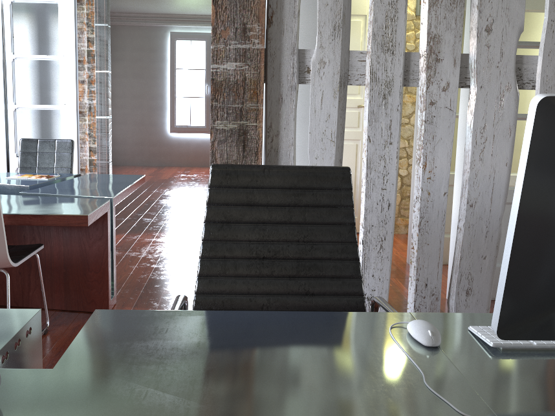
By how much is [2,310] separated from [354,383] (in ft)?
2.58

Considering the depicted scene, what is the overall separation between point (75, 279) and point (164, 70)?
870 cm

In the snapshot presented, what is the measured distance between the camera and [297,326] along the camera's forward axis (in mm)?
1219

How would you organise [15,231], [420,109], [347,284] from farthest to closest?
[15,231], [420,109], [347,284]

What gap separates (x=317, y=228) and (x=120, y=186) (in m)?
2.39

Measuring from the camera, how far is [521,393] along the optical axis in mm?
964

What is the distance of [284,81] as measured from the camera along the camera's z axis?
6.41 feet

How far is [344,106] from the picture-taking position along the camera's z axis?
1998 mm

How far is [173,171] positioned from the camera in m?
10.7

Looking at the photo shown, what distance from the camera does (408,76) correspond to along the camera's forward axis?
200 centimetres

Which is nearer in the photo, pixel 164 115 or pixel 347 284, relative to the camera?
pixel 347 284

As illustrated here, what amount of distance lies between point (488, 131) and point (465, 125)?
1.51 meters

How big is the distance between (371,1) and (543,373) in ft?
4.43

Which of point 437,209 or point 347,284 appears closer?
point 347,284

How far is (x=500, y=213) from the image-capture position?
2.09m

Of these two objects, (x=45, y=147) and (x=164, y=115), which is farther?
(x=164, y=115)

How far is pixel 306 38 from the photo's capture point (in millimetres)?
2197

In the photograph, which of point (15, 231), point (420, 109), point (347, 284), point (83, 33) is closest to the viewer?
point (347, 284)

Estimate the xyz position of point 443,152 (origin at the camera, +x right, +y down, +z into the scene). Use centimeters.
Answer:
(59, -20, 204)

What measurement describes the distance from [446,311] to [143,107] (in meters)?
9.11

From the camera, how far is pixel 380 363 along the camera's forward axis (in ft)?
3.46

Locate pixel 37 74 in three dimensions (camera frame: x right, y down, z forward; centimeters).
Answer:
(-225, -125, 526)

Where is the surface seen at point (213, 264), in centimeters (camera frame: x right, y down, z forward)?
(-18, 16, 165)
